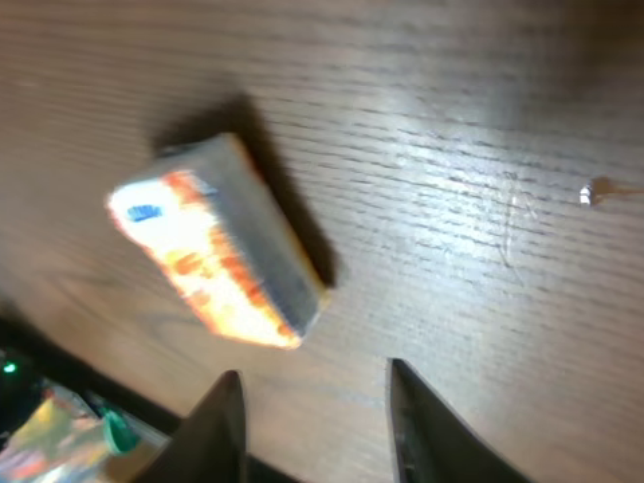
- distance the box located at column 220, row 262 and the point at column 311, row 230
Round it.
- 3cm.
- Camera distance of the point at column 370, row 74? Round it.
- 11cm.
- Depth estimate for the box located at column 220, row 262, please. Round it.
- 14cm.
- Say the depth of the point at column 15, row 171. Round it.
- 23cm.
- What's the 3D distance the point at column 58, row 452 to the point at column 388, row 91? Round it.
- 164cm.
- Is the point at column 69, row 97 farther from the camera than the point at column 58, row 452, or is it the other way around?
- The point at column 58, row 452.
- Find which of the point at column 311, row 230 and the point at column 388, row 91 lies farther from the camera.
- The point at column 311, row 230.
